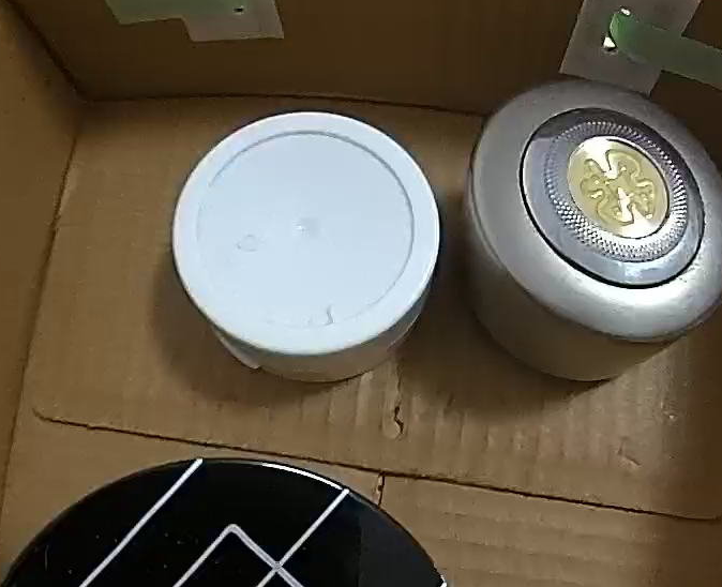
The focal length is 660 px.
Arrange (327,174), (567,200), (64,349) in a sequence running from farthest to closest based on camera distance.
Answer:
1. (64,349)
2. (327,174)
3. (567,200)

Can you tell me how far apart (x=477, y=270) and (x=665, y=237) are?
0.06 metres

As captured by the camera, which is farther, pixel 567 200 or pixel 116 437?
pixel 116 437

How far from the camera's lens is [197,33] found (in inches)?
8.54

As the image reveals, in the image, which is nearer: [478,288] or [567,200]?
[567,200]

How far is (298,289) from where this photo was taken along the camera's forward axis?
18.1cm

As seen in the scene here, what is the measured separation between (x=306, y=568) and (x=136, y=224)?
0.18 m

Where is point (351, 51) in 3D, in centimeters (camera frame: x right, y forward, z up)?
(0.0, 22.3, 8.6)

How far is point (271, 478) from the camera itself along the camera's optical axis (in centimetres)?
9.1

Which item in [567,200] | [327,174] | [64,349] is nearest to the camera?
[567,200]

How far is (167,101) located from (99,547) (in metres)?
0.21

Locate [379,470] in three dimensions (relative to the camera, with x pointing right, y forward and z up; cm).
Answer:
(0.7, 20.5, -5.6)

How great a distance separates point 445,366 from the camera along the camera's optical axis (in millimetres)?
214

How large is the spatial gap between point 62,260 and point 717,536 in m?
0.26

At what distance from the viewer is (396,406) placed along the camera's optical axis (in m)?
0.21

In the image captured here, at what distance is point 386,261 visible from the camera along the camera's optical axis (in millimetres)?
183

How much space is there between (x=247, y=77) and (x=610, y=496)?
7.63 inches

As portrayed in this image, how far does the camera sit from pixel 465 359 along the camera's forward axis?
215 millimetres

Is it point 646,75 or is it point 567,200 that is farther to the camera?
point 646,75

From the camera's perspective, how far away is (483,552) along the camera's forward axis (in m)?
0.20

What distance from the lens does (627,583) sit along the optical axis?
0.632ft

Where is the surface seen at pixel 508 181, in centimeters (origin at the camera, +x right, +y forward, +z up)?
(4.0, 17.2, 3.1)

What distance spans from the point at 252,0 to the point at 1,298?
0.13 meters
